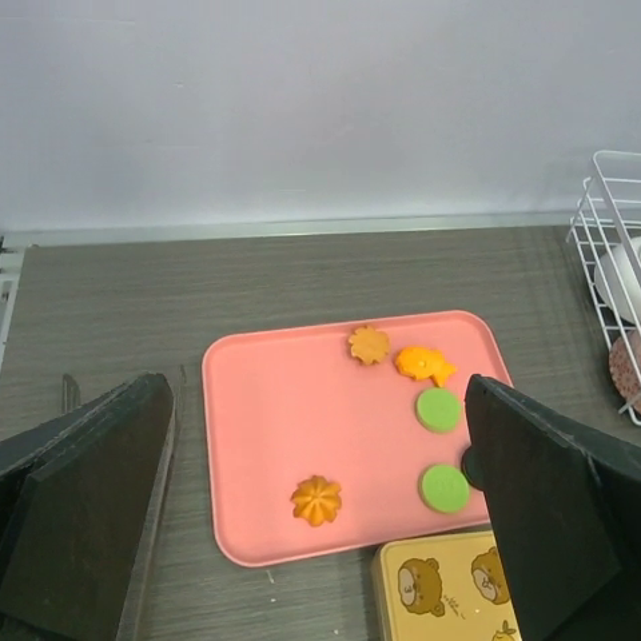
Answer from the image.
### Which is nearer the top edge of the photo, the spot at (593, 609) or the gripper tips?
the gripper tips

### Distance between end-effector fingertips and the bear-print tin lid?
0.312 metres

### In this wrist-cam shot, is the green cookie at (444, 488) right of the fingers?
yes

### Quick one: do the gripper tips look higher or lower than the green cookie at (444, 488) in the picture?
higher

